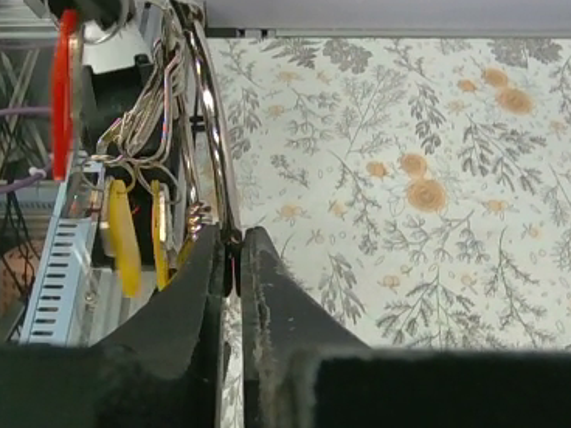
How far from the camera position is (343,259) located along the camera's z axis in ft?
1.858

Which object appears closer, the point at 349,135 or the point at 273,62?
the point at 349,135

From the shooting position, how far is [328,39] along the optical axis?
747mm

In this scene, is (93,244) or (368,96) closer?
(93,244)

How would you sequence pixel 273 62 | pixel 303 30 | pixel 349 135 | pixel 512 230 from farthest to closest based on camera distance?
pixel 303 30 → pixel 273 62 → pixel 349 135 → pixel 512 230

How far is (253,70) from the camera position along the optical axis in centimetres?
70.9

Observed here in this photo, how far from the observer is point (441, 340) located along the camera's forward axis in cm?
52.6

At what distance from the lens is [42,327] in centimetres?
51.1

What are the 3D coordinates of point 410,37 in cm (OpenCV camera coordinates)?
(15.5, -22.0, 75.5)

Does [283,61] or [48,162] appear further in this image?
[283,61]

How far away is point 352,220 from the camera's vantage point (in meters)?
0.591

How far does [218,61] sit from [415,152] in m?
0.257

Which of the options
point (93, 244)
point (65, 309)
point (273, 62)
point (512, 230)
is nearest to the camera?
point (65, 309)

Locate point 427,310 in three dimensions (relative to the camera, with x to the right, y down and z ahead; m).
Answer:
(0.121, 0.082, 0.541)

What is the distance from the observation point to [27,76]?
703 mm

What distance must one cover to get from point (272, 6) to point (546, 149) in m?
0.384

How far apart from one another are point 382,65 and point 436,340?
0.344 meters

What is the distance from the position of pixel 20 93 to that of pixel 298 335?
2.273 ft

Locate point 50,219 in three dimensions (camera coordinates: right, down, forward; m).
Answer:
(-0.228, 0.005, 0.577)

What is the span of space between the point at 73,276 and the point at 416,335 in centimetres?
30.3

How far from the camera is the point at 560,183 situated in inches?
24.76

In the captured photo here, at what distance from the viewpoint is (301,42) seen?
0.741 meters

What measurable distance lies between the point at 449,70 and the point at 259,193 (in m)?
0.290
